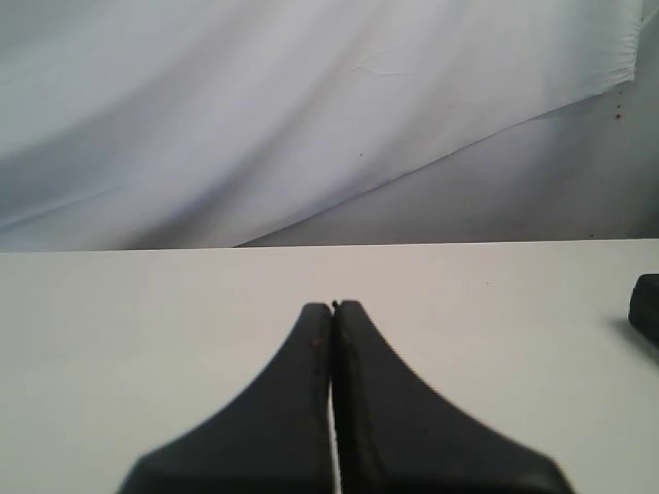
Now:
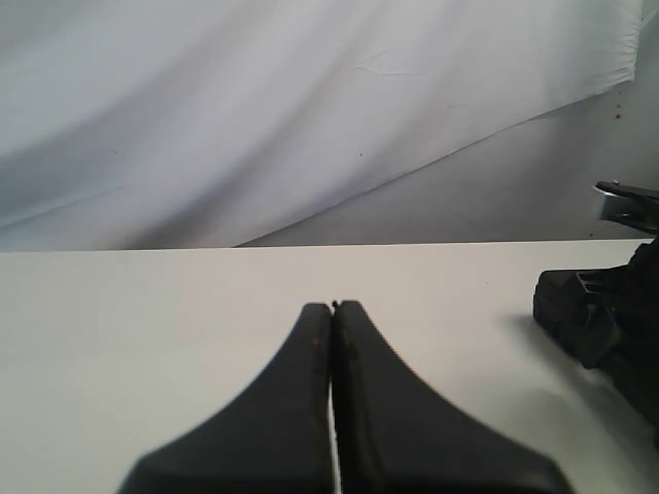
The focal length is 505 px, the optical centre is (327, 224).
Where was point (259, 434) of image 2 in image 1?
on the gripper
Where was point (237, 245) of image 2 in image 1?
[237, 245]
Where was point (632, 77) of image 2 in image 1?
[632, 78]
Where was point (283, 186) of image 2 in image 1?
[283, 187]
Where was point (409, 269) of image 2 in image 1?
[410, 269]
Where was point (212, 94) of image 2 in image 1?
[212, 94]
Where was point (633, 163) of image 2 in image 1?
[633, 163]
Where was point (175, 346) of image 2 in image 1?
[176, 346]
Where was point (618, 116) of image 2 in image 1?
[618, 117]
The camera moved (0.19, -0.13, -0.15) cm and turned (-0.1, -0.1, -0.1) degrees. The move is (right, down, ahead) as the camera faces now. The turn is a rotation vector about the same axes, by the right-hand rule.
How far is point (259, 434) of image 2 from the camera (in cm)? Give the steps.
Match in image 1: it moves with the camera, so can't triangulate
Estimated depth ~ 6.3 cm
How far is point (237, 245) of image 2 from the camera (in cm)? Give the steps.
Match in image 1: (237, 245)
Lens distortion: small
With the camera's turn undone = (237, 245) rotated by (0.1, 0.1, 0.1) degrees = (238, 244)
Disparity in x = 238 - 237 = 1 px, too small to triangulate
Estimated depth ~ 94.9 cm
